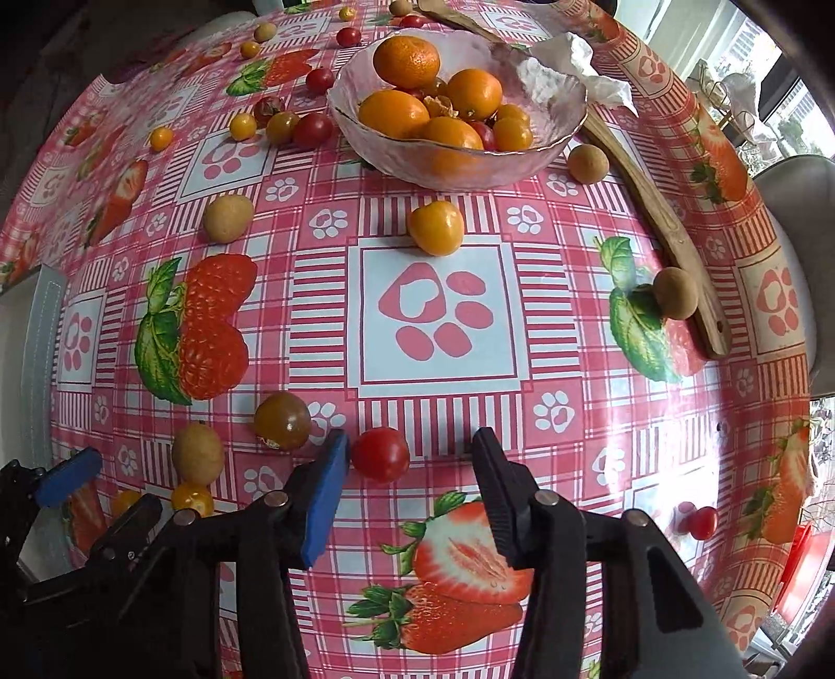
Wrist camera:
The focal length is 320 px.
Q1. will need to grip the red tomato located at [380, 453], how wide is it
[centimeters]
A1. 2.2 centimeters

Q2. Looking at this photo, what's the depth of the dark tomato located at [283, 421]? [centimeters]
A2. 11.0 centimeters

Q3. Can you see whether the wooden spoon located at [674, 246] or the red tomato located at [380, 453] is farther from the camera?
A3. the wooden spoon

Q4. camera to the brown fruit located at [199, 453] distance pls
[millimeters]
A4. 106 millimeters

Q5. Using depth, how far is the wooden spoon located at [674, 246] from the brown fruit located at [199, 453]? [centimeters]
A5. 26.4 centimeters

